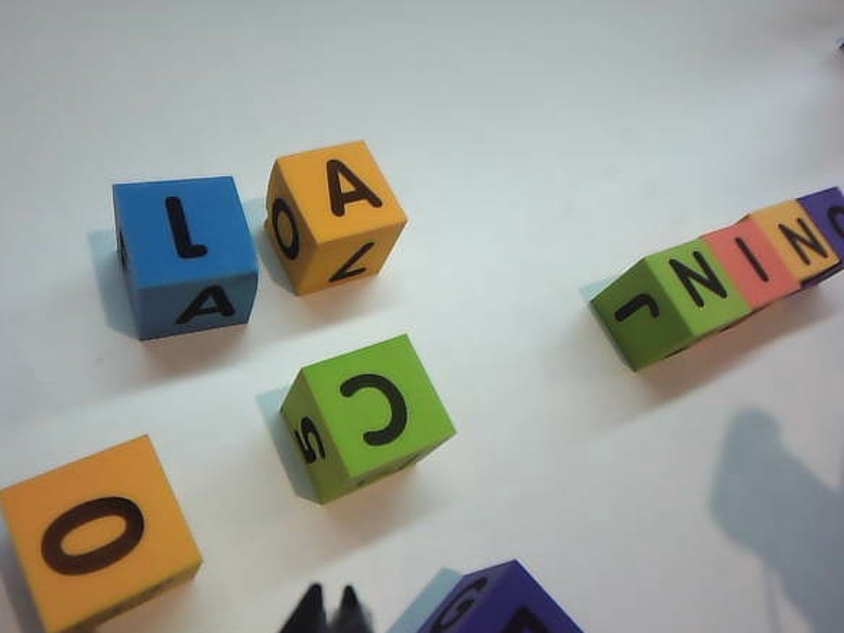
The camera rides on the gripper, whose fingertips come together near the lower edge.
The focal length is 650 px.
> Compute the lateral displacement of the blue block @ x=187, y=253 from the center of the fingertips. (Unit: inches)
3.1 inches to the left, roughly.
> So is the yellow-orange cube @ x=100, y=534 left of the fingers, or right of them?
Should be left.
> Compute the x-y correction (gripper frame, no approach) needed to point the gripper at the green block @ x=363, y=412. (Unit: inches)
In the gripper frame, pointing the fingers straight at the green block @ x=363, y=412 calls for a shift of 0.2 inches to the left and 2.9 inches down.
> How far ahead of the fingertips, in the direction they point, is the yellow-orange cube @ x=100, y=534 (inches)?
Roughly 3.8 inches.
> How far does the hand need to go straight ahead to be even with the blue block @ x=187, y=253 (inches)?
About 7.5 inches.
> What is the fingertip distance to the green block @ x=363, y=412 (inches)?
6.8 inches, roughly.
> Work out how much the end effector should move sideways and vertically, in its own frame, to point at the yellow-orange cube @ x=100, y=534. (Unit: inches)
Move 3.5 inches to the left and 3.2 inches down.
